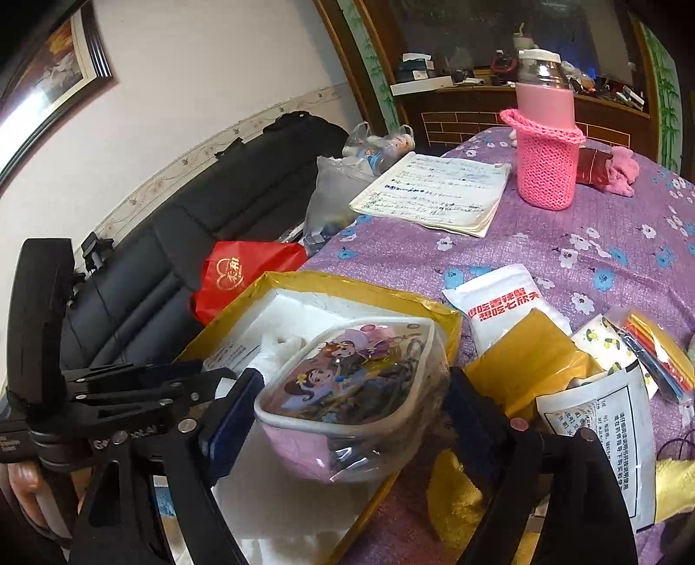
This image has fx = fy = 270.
does point (341, 111) exceed 3000 millimetres in distance from the camera
No.
Compared with point (380, 73), is point (325, 168) closer to the camera?
Yes.
Is point (177, 396) less than 80 millimetres out from the lens?
No.
camera to point (338, 457) distance pls
I need it in millimetres.
82 millimetres.
Point (322, 493) is it farther from camera than point (150, 338)?
No.
